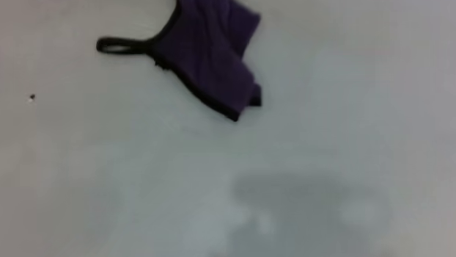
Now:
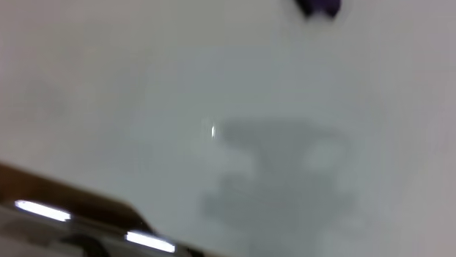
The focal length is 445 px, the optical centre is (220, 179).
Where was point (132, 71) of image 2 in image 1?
[50, 216]
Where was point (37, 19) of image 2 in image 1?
out of view
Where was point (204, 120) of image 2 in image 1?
[145, 256]
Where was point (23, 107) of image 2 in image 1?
out of view
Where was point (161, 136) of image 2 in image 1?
out of view
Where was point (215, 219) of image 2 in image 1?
out of view
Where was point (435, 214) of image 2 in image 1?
out of view
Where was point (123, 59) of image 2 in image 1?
[38, 205]
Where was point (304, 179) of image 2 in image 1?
out of view
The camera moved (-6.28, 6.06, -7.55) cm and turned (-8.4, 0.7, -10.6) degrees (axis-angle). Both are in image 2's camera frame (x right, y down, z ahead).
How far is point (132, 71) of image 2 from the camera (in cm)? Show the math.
In image 1: (50, 216)
Lens distortion: small
With the camera's turn undone = (50, 216) rotated by (8.4, -0.7, 10.6) degrees = (45, 118)
Disparity in x = 45 - 132 = -87 px
Pixels from centre = 45 - 220 = -175 px
Depth = (focal length * move right - pixels from centre * move ahead) / disparity = (445 * (-6.28) - (-175) * (-7.55)) / (-87) = (-2794.6 - 1321.25) / (-87) = -4115.85 / (-87) = 47.3 cm
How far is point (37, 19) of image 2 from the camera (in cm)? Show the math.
In image 1: out of view, so can't triangulate
Estimated depth ≈ 47.4 cm
